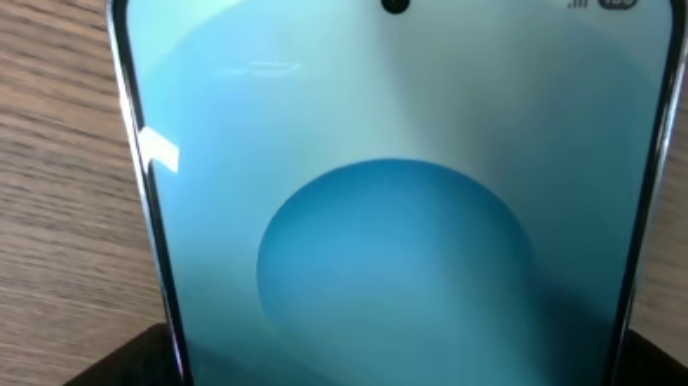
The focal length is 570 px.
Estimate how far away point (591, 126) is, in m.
0.07
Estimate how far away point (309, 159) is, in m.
0.07
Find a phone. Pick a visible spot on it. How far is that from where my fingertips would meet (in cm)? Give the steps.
Where the fingertips would meet: pixel (392, 357), depth ≈ 9.5 cm
Phone: pixel (399, 105), depth ≈ 7.2 cm
Forward = object depth − fingertip depth = 7.2 − 9.5 = -2.3 cm
Right of the fingertips ≈ 0.1 cm
Down from the fingertips ≈ -4.0 cm
Distance = √(forward² + right² + down²) = √((-2.3)² + 0.1² + (-4.0)²) = 4.6 cm
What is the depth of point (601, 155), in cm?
7.4
